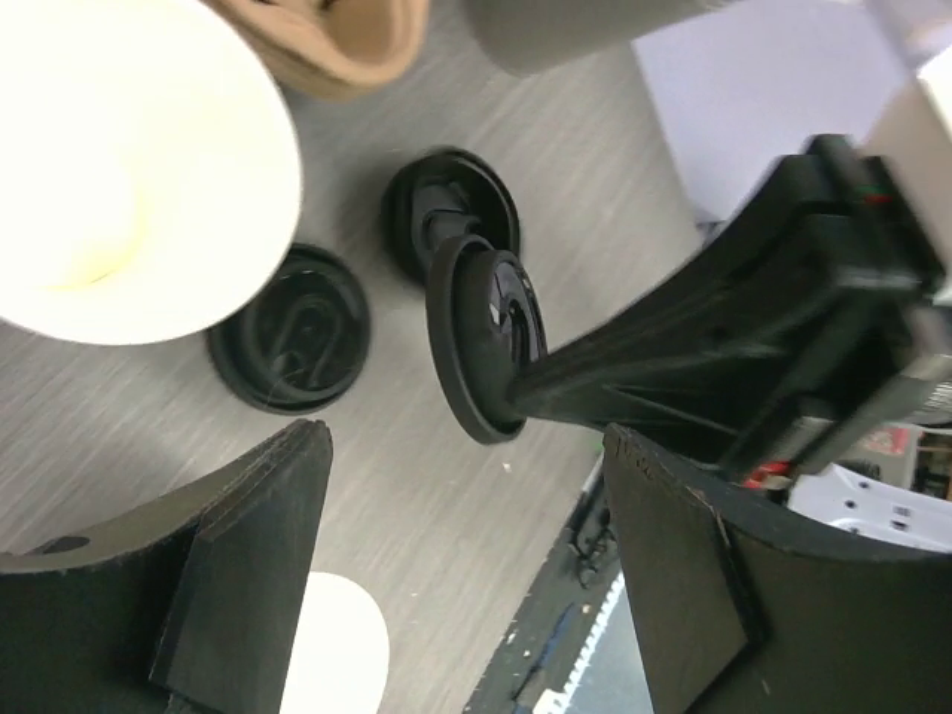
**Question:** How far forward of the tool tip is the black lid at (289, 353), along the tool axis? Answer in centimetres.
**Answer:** 10.4 centimeters from the fingertips.

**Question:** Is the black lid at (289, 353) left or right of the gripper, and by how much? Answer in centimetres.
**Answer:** Approximately 8.7 centimeters to the left.

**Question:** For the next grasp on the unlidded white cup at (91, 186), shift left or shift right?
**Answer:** Hmm, left.

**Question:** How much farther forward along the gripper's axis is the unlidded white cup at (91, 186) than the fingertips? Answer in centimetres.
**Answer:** Approximately 10.9 centimeters.

